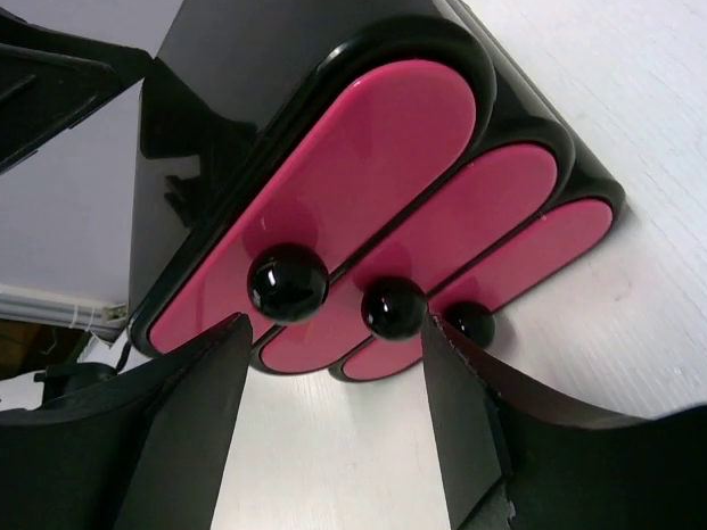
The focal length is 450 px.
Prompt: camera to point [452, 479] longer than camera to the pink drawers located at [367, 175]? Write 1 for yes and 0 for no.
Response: 0

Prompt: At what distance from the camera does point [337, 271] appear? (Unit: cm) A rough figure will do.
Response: 19 cm

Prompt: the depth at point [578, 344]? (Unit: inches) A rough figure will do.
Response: 9 in

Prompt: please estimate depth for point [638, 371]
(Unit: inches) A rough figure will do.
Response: 8 in

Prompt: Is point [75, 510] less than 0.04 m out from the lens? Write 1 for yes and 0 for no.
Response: 0

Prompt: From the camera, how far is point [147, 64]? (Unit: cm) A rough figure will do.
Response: 29 cm

